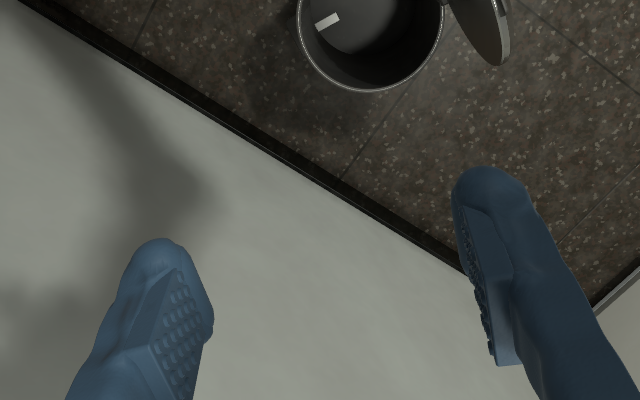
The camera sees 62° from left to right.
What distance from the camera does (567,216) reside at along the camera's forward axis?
1411 millimetres

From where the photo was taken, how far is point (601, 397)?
0.068 meters

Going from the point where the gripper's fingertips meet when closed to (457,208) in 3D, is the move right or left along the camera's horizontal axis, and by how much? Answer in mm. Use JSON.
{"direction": "right", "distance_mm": 30}

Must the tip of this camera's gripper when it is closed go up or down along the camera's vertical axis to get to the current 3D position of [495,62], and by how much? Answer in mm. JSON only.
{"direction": "up", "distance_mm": 209}

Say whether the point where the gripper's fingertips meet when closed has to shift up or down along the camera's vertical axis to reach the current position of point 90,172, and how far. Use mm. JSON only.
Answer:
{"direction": "up", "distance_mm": 57}

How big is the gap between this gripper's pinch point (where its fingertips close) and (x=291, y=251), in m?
0.848

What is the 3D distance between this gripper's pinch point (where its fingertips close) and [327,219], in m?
1.043

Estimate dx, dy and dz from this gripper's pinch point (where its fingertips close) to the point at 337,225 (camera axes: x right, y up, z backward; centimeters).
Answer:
(3.8, -4.3, -104.8)

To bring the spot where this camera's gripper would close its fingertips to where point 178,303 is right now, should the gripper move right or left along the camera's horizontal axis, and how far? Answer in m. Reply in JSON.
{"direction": "left", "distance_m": 0.034}

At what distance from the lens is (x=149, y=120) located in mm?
1058

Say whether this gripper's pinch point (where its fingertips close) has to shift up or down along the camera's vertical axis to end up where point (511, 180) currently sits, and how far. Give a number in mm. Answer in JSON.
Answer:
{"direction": "up", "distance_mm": 19}

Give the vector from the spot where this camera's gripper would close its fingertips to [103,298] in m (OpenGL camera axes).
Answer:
(-0.261, -0.104, -0.500)

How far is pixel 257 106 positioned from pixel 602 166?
2.907 feet

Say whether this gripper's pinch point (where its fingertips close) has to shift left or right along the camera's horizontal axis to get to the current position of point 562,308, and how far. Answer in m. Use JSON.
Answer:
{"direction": "right", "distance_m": 0.037}

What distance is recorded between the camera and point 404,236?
1.354m

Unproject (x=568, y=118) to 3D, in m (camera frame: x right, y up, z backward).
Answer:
(0.608, 0.199, -1.296)

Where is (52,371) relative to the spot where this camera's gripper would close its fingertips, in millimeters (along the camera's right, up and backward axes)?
(-267, -156, -391)

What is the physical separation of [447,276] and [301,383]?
698mm

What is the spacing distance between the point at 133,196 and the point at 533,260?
2.636 ft

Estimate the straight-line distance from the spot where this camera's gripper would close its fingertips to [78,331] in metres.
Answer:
0.533
